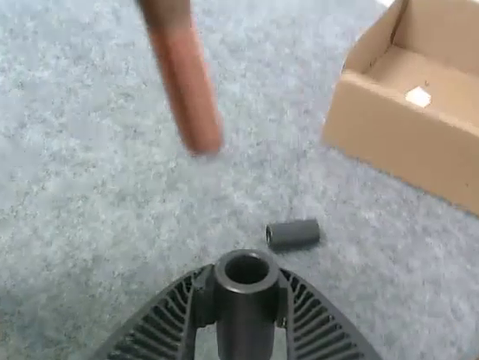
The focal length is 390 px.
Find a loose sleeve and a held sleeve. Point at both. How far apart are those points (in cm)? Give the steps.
Loose sleeve: pixel (292, 234), depth ~ 25.5 cm
Held sleeve: pixel (245, 320), depth ~ 11.8 cm
Gap across the image ~ 3.1 cm
Depth gap = 25.5 - 11.8 = 13.7 cm
Straight-line distance = sqrt(gap across the image**2 + depth gap**2) = sqrt(3.1**2 + 13.7**2) = 14.0 cm
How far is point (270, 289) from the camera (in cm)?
11.4
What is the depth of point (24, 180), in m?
0.268
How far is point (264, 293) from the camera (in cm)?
11.3
